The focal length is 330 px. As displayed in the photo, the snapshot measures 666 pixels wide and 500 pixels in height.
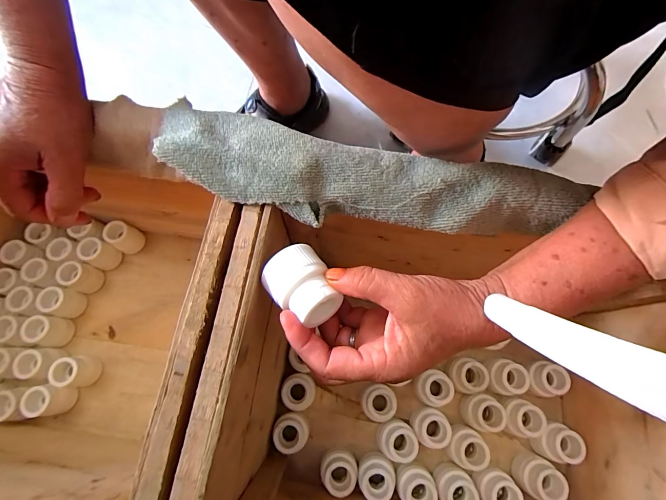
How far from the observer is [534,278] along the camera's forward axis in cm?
19.7

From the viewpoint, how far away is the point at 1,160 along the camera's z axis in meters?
0.23

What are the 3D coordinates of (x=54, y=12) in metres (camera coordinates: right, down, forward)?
(-0.189, -0.161, 0.224)

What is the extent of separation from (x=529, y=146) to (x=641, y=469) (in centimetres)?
45.3

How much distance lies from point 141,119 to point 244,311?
0.18 meters

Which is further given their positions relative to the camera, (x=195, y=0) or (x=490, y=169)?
(x=195, y=0)

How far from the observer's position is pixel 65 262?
46.7 cm

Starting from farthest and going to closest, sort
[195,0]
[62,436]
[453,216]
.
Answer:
1. [62,436]
2. [195,0]
3. [453,216]

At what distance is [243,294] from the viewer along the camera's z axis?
21.9 cm

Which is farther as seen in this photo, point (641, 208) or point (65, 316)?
point (65, 316)

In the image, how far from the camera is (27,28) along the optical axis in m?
0.22

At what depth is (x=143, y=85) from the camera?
578 mm

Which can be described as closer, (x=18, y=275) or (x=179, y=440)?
(x=179, y=440)

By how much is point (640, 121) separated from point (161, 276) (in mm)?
882

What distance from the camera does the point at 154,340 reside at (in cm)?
47.0

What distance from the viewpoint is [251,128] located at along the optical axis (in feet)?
0.80

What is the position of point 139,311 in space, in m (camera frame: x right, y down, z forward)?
(-0.281, 0.089, 0.479)

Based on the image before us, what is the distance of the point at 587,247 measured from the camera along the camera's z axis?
19.0 centimetres

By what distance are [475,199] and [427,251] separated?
13.9 centimetres

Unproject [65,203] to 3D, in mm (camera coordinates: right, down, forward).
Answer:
(-207, -36, 256)

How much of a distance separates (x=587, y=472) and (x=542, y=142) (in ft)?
1.50

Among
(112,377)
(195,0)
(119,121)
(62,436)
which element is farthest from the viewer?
(112,377)

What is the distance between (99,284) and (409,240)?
45.7 cm
